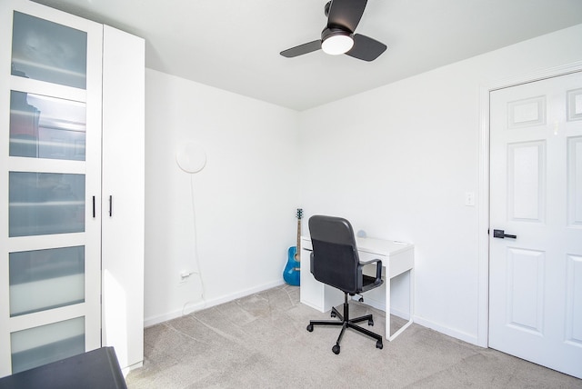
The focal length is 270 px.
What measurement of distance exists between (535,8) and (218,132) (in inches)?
105

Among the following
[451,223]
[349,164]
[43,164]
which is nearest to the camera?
[43,164]

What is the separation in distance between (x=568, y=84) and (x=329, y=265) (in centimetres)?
211

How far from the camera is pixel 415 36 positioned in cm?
192

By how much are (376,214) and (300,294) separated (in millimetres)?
1249

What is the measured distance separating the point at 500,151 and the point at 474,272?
996 millimetres

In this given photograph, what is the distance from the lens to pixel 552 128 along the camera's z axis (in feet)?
6.24

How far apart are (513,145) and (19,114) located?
327 centimetres

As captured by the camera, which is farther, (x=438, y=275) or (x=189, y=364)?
(x=438, y=275)

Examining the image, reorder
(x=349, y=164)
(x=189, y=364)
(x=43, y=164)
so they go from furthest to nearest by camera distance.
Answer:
1. (x=349, y=164)
2. (x=189, y=364)
3. (x=43, y=164)

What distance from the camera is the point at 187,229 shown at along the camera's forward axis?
275cm

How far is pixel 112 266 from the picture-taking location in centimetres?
178

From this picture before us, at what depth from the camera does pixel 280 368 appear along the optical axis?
1919 millimetres

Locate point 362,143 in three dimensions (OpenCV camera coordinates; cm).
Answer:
(80, -58, 303)

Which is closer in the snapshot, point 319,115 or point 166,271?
point 166,271

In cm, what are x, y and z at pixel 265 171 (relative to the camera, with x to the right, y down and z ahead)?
(-33, -29, 343)

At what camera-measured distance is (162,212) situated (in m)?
2.60

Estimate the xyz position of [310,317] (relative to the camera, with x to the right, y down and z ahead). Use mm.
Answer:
(193, 1215, 2664)

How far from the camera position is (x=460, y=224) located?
2.31m

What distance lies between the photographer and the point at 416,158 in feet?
8.51

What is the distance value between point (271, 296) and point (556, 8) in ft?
10.9

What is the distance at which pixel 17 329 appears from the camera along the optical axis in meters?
1.51

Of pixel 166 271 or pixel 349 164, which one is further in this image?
pixel 349 164
